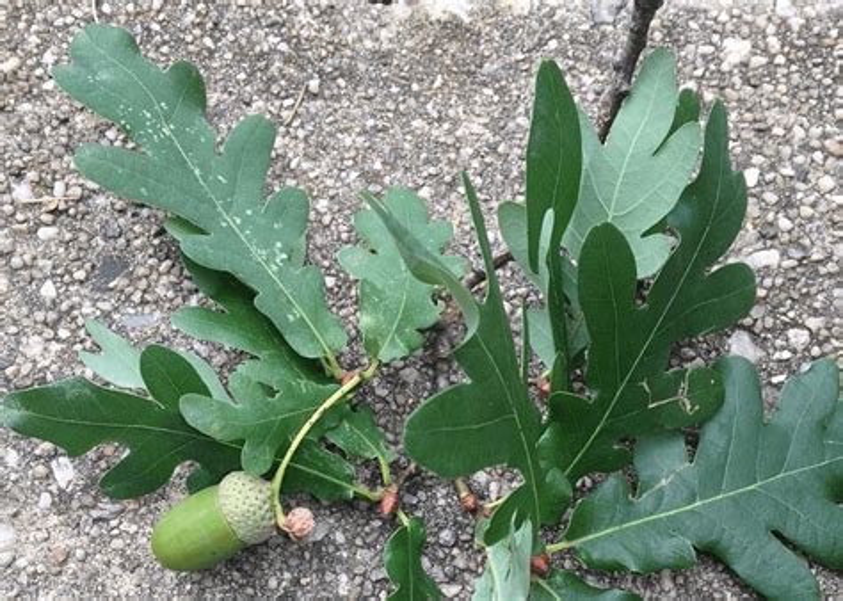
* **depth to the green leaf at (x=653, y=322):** 17.6 in
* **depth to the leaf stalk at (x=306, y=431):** 18.0 in
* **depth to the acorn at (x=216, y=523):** 17.8 in
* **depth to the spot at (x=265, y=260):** 18.5 in
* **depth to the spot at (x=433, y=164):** 20.0 in
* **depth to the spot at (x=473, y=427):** 16.5 in
